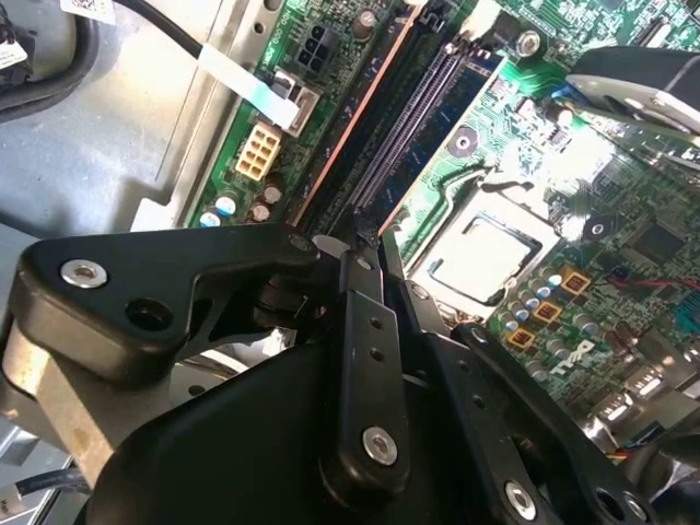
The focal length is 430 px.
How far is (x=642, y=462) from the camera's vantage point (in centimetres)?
18.7

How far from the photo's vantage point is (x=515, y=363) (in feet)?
0.370

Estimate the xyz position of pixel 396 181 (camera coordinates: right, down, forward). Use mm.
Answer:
(18, -31, 164)

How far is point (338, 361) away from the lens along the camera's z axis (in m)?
0.081

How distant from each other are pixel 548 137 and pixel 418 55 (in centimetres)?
6.3

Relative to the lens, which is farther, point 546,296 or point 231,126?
point 546,296

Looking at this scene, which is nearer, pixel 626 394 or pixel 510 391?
pixel 510 391

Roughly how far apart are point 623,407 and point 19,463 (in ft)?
0.942

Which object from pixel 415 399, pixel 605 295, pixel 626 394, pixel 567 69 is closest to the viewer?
pixel 415 399

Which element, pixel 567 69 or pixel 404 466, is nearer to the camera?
pixel 404 466

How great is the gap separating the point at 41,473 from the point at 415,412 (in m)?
0.158

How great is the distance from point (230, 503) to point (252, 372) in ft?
0.082

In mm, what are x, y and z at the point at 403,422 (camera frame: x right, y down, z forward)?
(9, 26, 70)

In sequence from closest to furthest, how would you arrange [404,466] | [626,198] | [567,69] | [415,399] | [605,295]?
[404,466] < [415,399] < [567,69] < [626,198] < [605,295]

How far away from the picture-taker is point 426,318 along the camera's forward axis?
0.374 ft

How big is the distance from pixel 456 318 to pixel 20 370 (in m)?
0.174

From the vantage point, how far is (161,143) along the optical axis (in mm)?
181

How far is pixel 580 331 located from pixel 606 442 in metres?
0.072

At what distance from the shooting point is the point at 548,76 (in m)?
0.157

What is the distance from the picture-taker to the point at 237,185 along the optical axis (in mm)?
171

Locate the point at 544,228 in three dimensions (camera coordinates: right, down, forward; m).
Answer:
(0.084, -0.014, 0.184)

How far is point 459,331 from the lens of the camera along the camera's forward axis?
11.5cm

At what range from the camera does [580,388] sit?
0.785 ft
